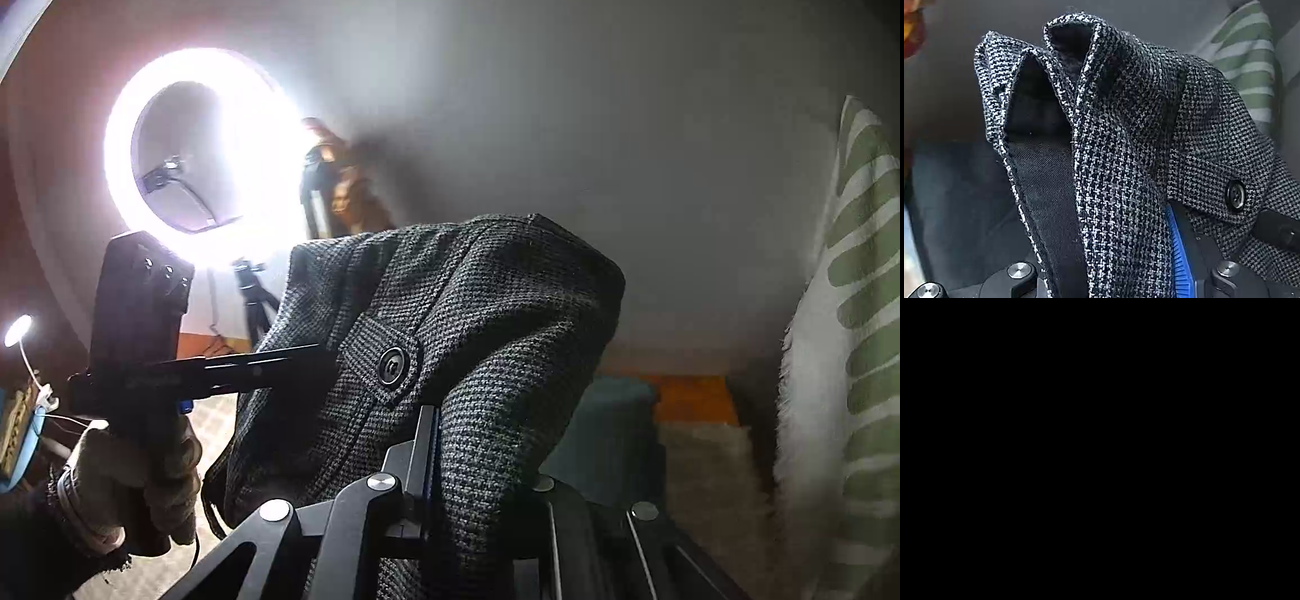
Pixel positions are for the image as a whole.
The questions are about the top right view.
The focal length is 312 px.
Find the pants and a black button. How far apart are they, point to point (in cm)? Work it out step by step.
Pants: pixel (1124, 158), depth ≈ 9.8 cm
Black button: pixel (1235, 196), depth ≈ 14.9 cm
Offset across the image ≈ 6.2 cm
Depth offset = 14.9 − 9.8 = 5.1 cm
Total distance = √(offset across the image² + depth offset²) = √(6.2² + 5.1²) = 8.0 cm
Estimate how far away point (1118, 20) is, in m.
0.347
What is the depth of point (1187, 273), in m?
0.085
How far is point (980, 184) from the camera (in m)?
0.228
